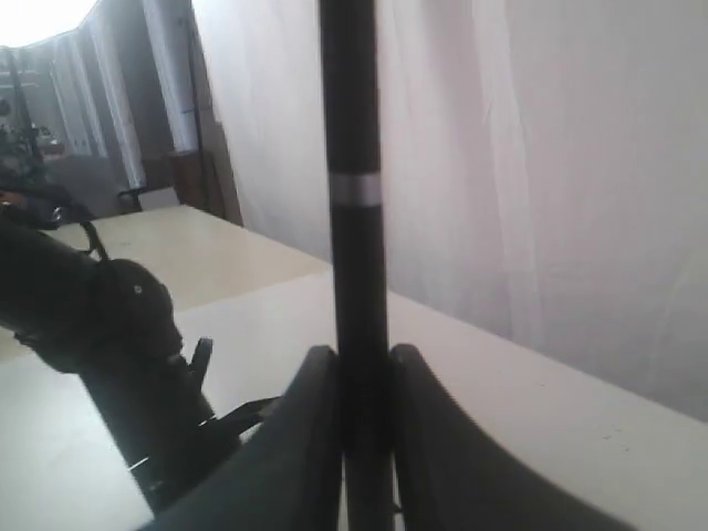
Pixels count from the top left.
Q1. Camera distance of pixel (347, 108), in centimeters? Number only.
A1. 8.8

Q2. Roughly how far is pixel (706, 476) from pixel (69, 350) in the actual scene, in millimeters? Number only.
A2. 460

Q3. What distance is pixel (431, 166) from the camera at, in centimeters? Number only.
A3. 93.5

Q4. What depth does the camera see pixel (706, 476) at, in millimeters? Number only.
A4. 417

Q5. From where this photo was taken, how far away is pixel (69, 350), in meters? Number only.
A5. 0.324

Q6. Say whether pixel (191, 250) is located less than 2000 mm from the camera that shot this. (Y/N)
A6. Y

